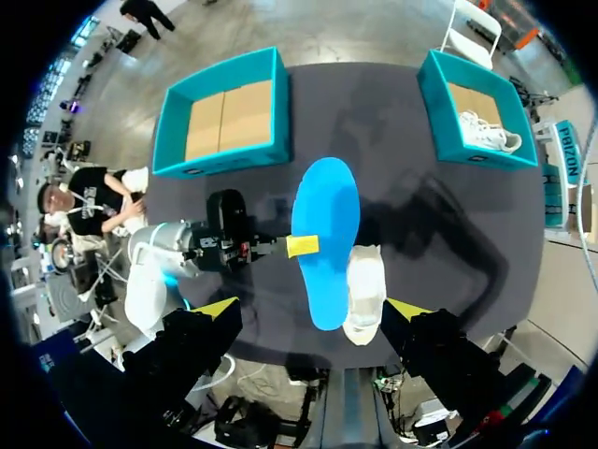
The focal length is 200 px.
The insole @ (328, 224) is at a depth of 0.25 meters.
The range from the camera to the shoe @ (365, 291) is 0.45 meters.
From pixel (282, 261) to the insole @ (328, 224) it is 0.30 meters.
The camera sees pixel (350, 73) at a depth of 0.44 meters.
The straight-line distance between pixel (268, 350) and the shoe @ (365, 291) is 0.39 meters.
